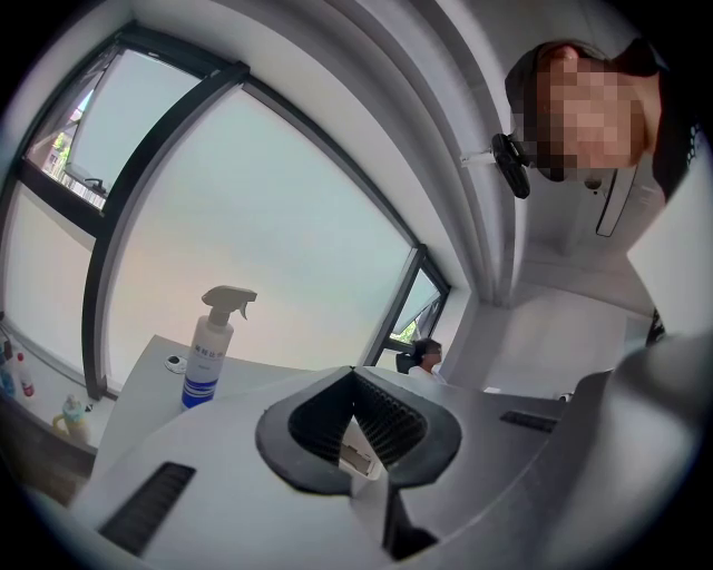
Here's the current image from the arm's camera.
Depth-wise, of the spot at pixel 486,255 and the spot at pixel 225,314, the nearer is the spot at pixel 225,314.
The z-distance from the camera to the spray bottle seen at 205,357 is 19.7 cm.
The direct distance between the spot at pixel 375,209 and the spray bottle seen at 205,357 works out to 112.3 cm.
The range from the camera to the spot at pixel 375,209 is 105.3 cm.
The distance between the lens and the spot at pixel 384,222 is 112.2 cm.
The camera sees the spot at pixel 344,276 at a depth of 101.2 cm.
